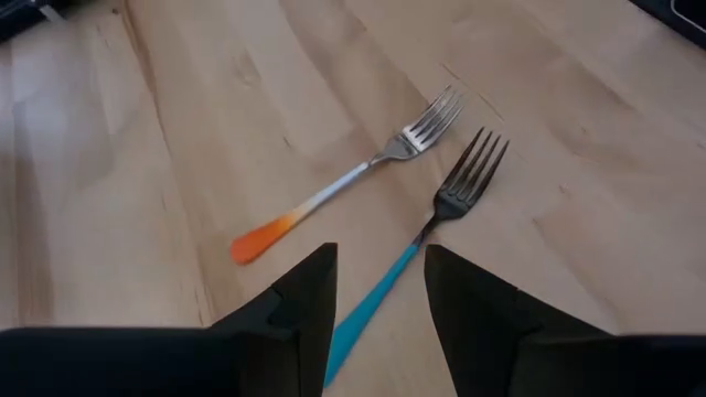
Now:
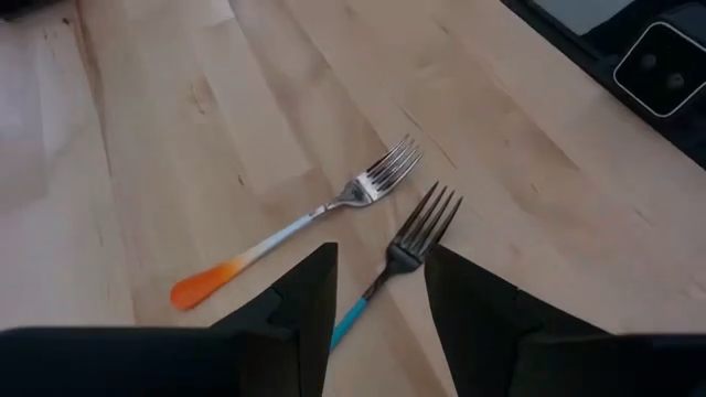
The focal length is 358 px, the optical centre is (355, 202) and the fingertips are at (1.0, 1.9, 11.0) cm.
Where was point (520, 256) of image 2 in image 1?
[570, 197]
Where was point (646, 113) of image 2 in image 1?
out of view
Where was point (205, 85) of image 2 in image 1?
[248, 59]
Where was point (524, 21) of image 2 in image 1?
out of view
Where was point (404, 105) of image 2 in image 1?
[442, 59]
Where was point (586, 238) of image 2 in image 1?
[641, 177]
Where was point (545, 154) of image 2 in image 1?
[595, 96]
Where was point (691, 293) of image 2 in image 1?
out of view
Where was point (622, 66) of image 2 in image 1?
out of view
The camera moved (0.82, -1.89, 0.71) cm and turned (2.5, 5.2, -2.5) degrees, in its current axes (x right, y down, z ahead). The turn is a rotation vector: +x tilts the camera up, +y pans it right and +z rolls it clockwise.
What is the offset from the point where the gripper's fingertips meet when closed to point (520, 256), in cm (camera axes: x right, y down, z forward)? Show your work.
Same point in image 1: (570, 197)
Lens distortion: small
Corrected for the turn = (570, 197) rotated by (-2.5, -5.2, 2.5) degrees = (528, 221)
Parallax in y = 221 - 256 = -35 px
Pixels from centre = 221 - 202 = 19 px
Depth = (focal length * move down - pixels from centre * move ahead) / parallax = (358 * (-1.89) - 19 * 0.71) / (-35) = (-676.62 - 13.49) / (-35) = -690.11 / (-35) = 19.7 cm
Right of the camera = (x - centre x) * depth / focal length = (520 - 355) * 19.7 / 358 = 9.1 cm
Down from the camera = (y - centre y) * depth / focal length = (256 - 202) * 19.7 / 358 = 3.0 cm
Offset = (right, down, depth) - fingertips = (9.1, 3.0, 19.7) - (1.0, 1.9, 11.0) = (8.1, 1.1, 8.7) cm
If I closed now, would that point be between the fingertips? no
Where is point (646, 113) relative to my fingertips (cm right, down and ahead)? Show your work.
Same point in image 1: out of view, so can't triangulate
Depth ~ 21.7 cm
Right of the camera ~ 17.9 cm
Down from the camera ~ -5.5 cm
Offset = (right, down, depth) - fingertips = (17.9, -5.5, 21.7) - (1.0, 1.9, 11.0) = (16.9, -7.4, 10.7) cm
If I closed now, would that point be between the fingertips? no
